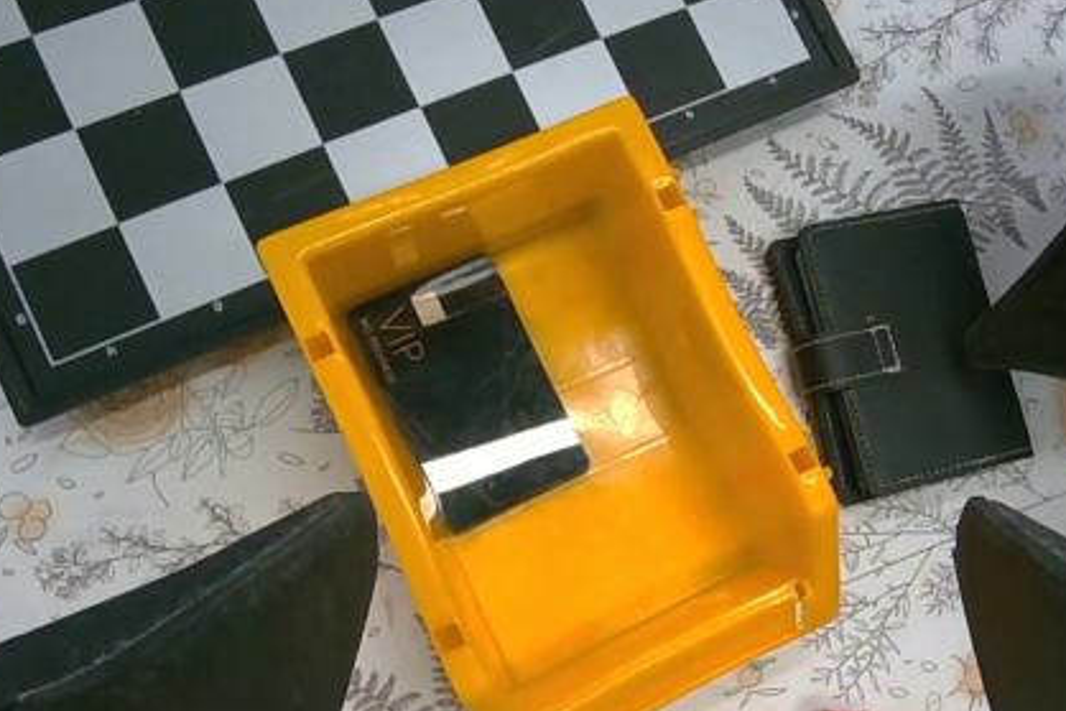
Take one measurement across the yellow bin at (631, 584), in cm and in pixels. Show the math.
Physical size ≈ 17.8 cm
Opposite edges: (454, 168), (688, 689)
Apparent size = √((688 - 454)² + (689 - 168)²) = 571 px
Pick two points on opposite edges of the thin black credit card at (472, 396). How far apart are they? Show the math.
Physical size ≈ 8.5 cm
Opposite edges: (419, 284), (522, 503)
Apparent size = √((522 - 419)² + (503 - 284)²) = 242 px
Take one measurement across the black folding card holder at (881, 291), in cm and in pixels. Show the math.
Physical size ≈ 10.2 cm
Opposite edges: (857, 218), (932, 480)
Apparent size = √((932 - 857)² + (480 - 218)²) = 273 px
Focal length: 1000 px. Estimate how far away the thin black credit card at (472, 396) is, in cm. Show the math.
Depth = focal length · physical size / apparent size = 1000 · 8.5 / 242 = 35.1 cm
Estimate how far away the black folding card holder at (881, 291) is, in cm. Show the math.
Depth = focal length · physical size / apparent size = 1000 · 10.2 / 273 = 37.4 cm
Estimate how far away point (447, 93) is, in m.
0.353
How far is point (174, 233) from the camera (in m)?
0.329
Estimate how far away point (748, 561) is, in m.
0.357
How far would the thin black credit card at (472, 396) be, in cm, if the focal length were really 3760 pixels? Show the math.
Depth = focal length · physical size / apparent size = 3760 · 8.5 / 242 = 132.1 cm
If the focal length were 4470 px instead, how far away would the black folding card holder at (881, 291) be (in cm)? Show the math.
Depth = focal length · physical size / apparent size = 4470 · 10.2 / 273 = 167.0 cm
